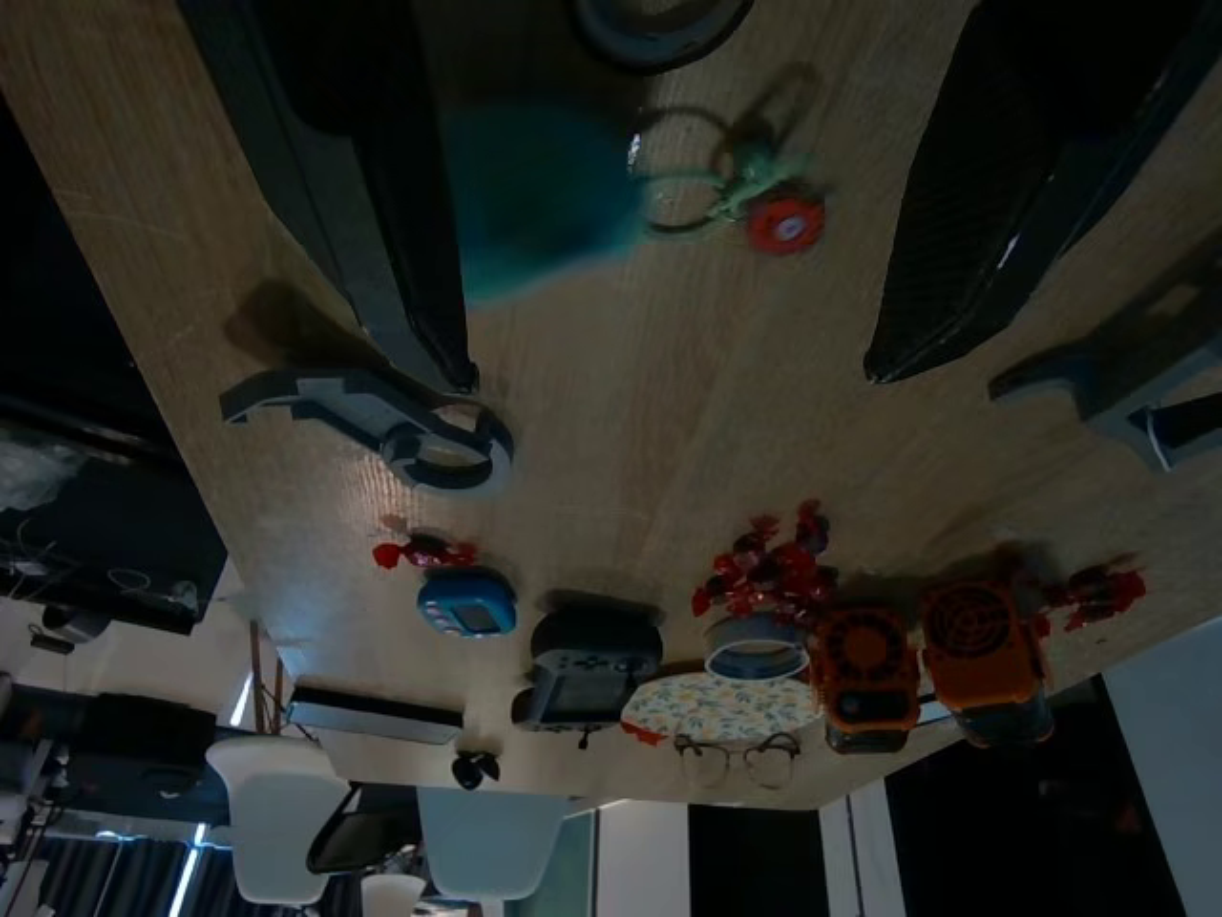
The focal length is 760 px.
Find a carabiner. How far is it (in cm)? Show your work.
Location: (373, 423)
Edge pixels: (251, 376), (508, 464)
Size in the image = √((508 − 251)² + (464 − 376)²) = 272 px
True size ≈ 12.1 cm
Distance from the camera = focal length × true size / size in the image = 760 × 12.1 / 272 = 33.8 cm
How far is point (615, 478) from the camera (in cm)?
39.1
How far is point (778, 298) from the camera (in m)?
0.289
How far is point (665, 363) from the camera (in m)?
0.321
